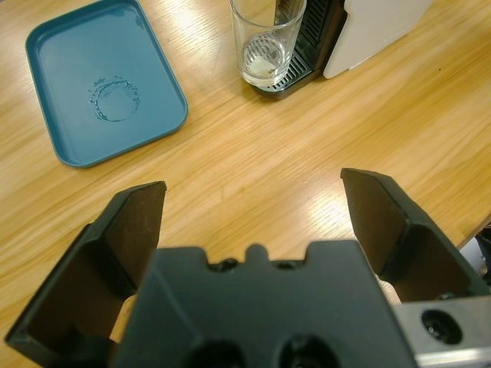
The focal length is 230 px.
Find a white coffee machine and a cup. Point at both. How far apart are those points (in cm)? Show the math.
White coffee machine: at (343, 32), depth: about 24.0 cm
Cup: at (265, 40), depth: about 21.6 cm
Offset in the image plane: about 8.9 cm
Depth offset = 24.0 - 21.6 = 2.4 cm
Straight-line distance = sqrt(offset in the image plane^2 + depth offset^2) = sqrt(8.9^2 + 2.4^2) = 9.2 cm
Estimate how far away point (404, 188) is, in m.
0.291
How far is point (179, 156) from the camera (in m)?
0.288
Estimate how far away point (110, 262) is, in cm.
7.7
